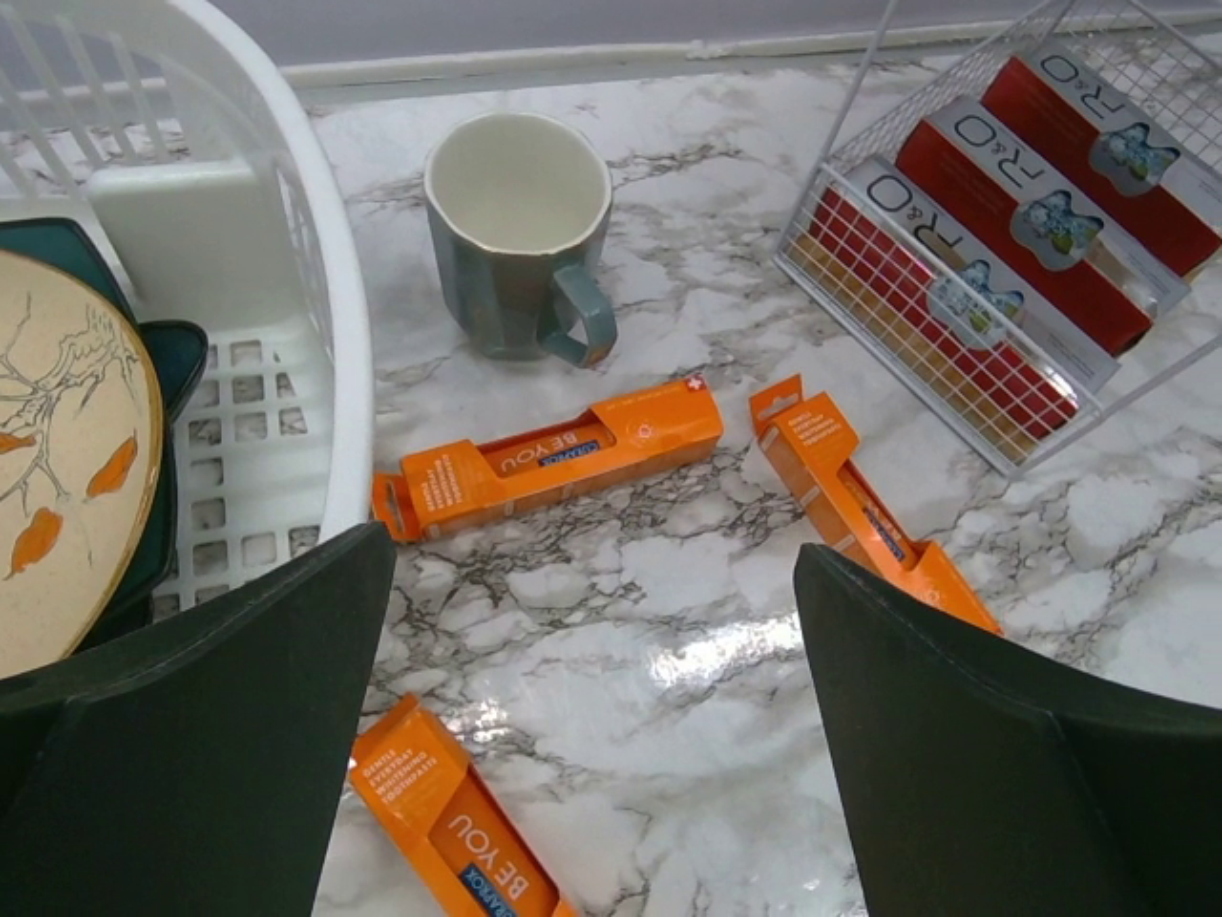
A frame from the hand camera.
Operator: Identify the grey-green mug and give its position relative to the camera as x, y, z in cm, using the axes x right, y down, z forward.
Robot: [-4.7, -13.3, 34.9]
